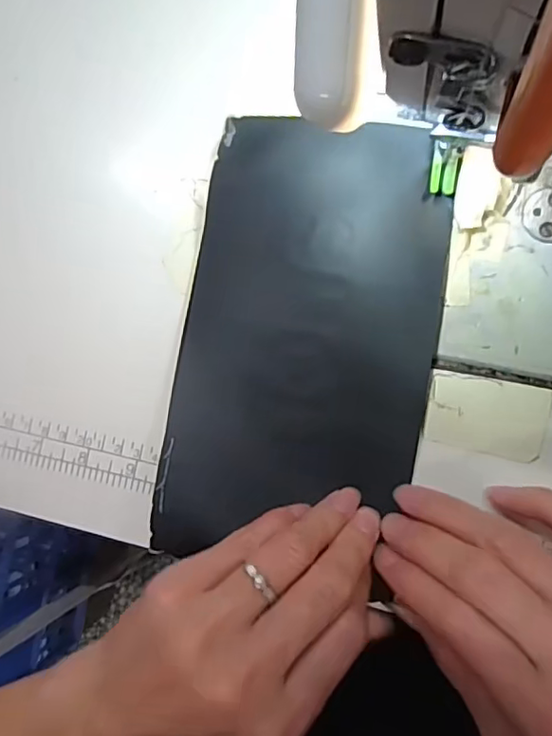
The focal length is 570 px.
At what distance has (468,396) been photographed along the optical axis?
0.821ft

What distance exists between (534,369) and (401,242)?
80 mm

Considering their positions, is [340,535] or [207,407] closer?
[340,535]

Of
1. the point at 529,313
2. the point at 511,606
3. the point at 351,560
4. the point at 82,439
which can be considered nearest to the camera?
the point at 511,606

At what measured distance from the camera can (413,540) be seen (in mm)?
230

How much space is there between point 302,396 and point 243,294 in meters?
0.054

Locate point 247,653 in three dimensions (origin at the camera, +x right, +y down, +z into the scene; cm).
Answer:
(-1.0, 9.5, 18.9)

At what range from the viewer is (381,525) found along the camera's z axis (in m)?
0.247

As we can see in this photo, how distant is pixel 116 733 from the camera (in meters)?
0.206

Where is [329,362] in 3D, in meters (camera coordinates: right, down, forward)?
(0.024, -0.002, 0.258)

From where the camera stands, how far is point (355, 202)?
0.258m

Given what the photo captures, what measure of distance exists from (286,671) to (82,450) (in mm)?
144

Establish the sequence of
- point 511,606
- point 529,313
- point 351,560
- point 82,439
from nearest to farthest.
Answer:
1. point 511,606
2. point 351,560
3. point 529,313
4. point 82,439

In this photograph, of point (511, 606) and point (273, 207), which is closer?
point (511, 606)

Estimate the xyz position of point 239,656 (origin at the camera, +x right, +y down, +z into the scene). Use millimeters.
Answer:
(-12, 95, 188)

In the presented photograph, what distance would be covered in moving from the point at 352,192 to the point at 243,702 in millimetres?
207

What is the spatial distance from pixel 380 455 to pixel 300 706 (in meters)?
0.104

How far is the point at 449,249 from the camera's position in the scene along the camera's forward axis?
0.836 ft

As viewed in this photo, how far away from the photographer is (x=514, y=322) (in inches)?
9.87

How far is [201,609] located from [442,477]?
0.118 meters

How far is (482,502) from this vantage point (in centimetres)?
24.6

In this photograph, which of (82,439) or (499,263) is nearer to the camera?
(499,263)

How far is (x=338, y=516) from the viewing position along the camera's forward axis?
23.8 centimetres
